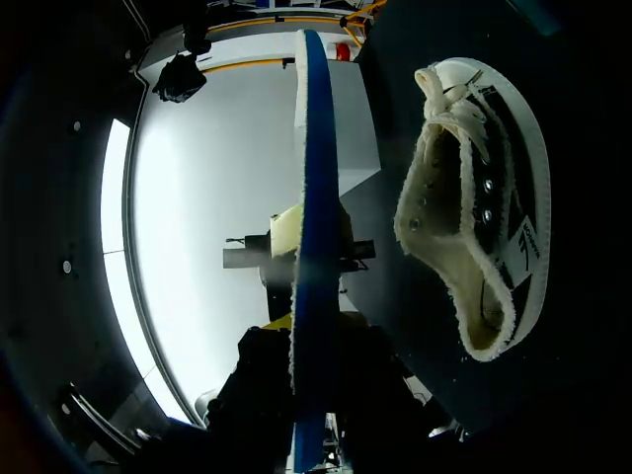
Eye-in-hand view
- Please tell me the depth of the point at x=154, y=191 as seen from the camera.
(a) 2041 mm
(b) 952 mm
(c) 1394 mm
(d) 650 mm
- c
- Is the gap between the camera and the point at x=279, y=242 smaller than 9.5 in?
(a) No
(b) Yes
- b
